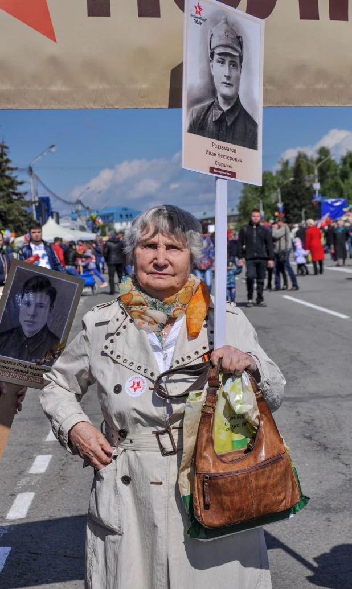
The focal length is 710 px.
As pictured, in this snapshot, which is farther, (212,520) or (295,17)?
(295,17)

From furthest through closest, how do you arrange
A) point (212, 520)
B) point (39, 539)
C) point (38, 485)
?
point (38, 485), point (39, 539), point (212, 520)

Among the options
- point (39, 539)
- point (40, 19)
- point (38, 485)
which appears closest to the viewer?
point (40, 19)

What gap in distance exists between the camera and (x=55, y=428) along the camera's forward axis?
263cm

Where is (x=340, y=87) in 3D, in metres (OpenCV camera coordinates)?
(0.69, -0.87, 2.97)

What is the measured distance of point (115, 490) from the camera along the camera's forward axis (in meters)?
2.50

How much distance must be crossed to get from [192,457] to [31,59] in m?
1.66

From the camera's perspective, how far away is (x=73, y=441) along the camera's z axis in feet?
8.43

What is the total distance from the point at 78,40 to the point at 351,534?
3.17 meters

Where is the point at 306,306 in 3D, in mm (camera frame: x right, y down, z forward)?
(2792, 257, 15188)

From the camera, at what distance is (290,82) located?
294 centimetres

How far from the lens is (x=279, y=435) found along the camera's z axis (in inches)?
96.3

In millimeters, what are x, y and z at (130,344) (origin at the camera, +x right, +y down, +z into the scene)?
(-165, 183, 2584)

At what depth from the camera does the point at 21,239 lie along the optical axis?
1555 inches

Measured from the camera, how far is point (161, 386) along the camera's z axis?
249 centimetres

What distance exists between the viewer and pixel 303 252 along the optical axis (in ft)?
80.6

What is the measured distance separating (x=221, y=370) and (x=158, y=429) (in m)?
0.32

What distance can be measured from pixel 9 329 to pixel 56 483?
8.47 ft

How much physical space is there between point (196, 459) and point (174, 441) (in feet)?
0.59

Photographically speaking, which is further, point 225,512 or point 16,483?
point 16,483

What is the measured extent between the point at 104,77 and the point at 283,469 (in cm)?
166

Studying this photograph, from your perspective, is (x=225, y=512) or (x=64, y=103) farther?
(x=64, y=103)

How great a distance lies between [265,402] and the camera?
96.0 inches
